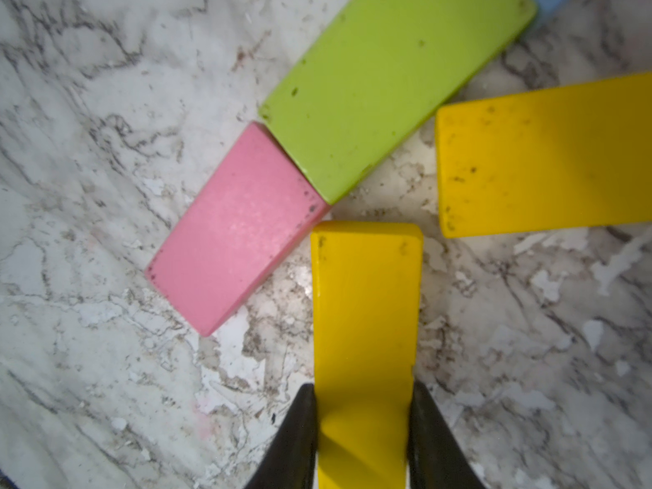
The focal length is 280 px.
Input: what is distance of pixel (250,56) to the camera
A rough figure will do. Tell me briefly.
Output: Looking through the camera, pixel (250,56) is about 0.09 meters away.
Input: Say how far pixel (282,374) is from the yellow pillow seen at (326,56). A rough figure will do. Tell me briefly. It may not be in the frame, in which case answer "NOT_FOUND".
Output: NOT_FOUND
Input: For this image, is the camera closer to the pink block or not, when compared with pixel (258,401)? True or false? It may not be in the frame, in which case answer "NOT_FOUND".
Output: true
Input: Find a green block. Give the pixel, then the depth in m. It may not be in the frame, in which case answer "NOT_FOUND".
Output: (381,82), 0.06 meters
